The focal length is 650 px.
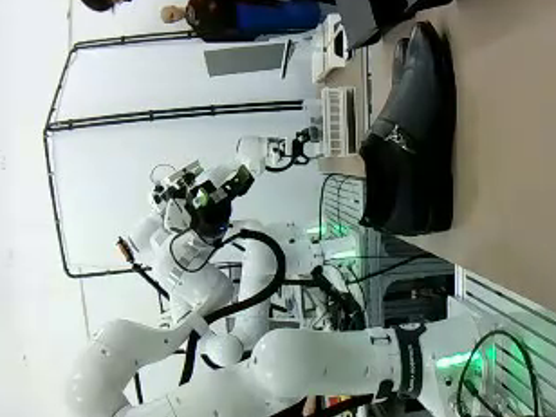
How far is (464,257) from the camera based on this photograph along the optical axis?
0.762 meters

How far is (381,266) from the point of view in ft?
7.203

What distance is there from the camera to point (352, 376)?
40.53 inches

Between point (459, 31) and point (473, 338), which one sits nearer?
point (459, 31)

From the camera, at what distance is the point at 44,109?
5.194 meters

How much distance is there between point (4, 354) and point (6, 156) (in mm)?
1601

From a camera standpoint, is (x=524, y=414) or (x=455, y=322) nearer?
(x=524, y=414)

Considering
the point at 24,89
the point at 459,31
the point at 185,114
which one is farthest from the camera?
the point at 24,89

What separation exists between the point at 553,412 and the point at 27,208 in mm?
4954

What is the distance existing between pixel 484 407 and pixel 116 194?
12.200ft

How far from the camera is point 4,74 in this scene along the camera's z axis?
5.168 m

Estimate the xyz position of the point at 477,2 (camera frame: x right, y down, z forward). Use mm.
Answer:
(215, -236, 688)

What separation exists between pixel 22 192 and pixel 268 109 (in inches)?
86.85

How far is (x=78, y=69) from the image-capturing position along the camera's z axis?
15.255ft

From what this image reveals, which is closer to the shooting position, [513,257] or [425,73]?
[513,257]

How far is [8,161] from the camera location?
5.118 metres

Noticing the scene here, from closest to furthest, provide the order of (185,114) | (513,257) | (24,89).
(513,257), (185,114), (24,89)

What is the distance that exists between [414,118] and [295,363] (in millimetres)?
442

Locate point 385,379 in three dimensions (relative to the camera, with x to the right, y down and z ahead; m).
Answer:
(0.174, 0.283, 1.041)

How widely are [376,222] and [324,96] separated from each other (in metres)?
1.745

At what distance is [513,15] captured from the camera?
0.596m

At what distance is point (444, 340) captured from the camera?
1.053m

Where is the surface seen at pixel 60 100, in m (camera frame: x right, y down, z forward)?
(-1.568, -0.789, 4.490)
